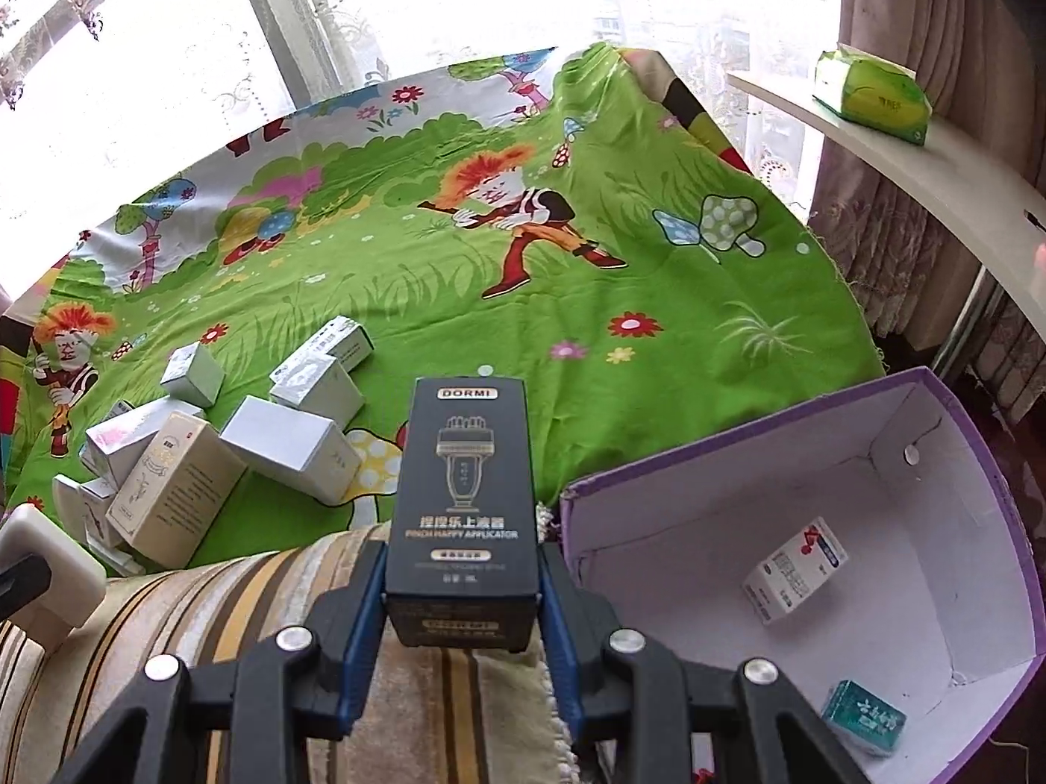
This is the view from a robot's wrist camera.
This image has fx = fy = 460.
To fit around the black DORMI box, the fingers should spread 36 millimetres.
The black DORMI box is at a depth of 107 millimetres.
